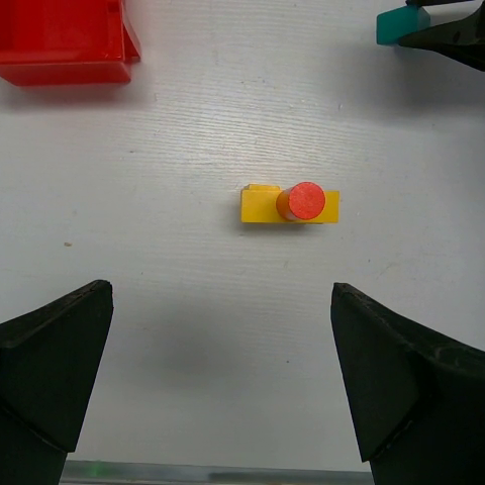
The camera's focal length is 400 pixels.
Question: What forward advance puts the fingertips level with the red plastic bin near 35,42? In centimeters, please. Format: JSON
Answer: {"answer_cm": 26.8}

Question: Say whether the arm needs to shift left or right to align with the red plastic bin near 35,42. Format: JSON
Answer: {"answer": "left"}

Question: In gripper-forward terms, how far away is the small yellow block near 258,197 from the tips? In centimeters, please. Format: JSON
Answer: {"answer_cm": 13.7}

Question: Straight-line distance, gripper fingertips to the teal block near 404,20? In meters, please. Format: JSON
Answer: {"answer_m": 0.322}

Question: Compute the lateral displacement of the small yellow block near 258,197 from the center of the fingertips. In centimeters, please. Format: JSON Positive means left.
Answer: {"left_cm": -2.3}

